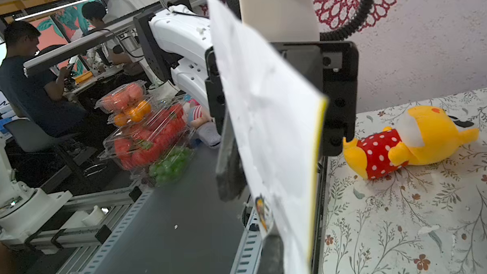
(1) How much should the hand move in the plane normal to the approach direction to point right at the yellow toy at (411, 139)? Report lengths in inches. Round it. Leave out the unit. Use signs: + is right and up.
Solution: (8, -6)
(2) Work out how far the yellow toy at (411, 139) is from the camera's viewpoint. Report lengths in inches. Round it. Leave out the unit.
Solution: 17
